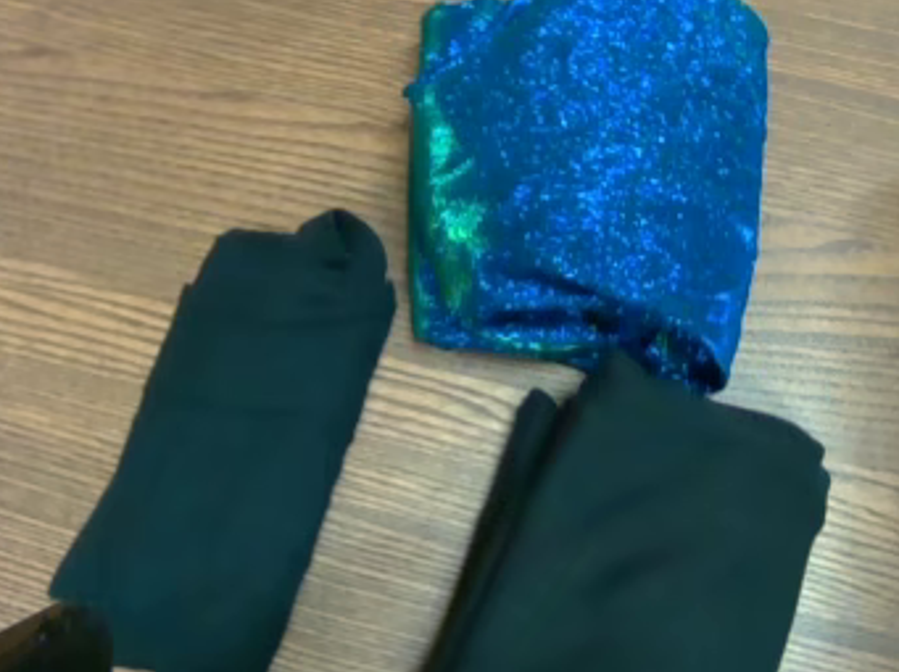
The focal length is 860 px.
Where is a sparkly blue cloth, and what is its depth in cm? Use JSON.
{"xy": [586, 93], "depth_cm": 37.6}
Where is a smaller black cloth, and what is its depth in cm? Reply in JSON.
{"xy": [183, 567], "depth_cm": 34.8}
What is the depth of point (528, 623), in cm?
32.8
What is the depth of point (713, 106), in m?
0.39
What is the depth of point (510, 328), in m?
0.38
